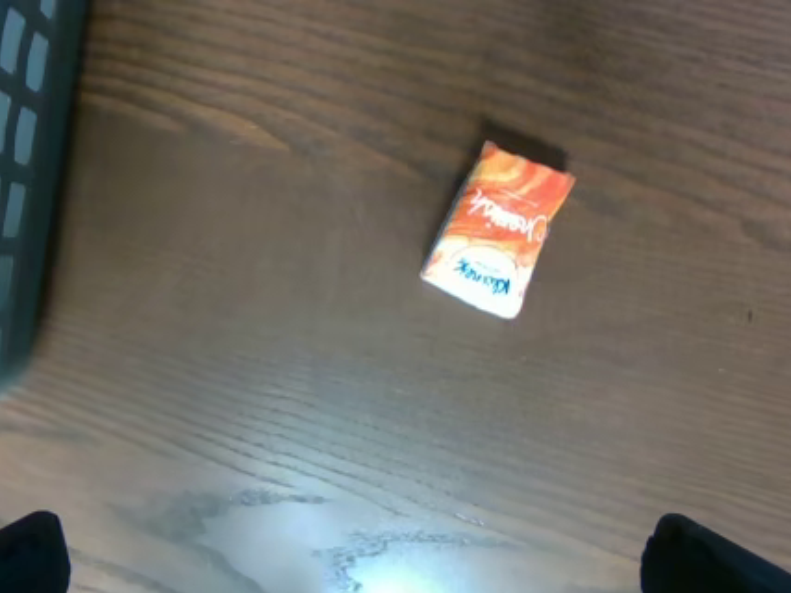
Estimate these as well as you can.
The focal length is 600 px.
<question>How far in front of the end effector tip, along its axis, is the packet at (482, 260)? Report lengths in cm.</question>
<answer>20.4 cm</answer>
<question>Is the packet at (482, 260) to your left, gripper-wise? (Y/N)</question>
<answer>N</answer>
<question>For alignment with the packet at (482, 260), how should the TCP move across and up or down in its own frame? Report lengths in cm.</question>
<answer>right by 6.2 cm / down by 2.3 cm</answer>
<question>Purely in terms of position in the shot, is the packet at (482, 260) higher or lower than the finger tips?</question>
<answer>higher</answer>
